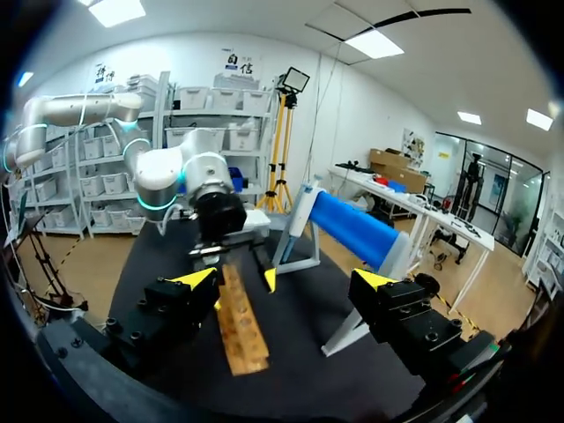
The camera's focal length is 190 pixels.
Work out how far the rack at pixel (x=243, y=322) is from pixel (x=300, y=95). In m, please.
2.72 m
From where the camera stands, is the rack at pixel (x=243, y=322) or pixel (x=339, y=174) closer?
The rack at pixel (x=243, y=322)
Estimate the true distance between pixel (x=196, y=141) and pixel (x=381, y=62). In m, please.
3.09 m
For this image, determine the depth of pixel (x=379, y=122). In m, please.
3.02 m
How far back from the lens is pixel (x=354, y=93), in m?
2.61 m
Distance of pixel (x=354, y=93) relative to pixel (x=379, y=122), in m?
0.81 m
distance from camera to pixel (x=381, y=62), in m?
1.93 m
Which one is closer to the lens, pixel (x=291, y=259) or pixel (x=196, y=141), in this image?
Pixel (x=196, y=141)
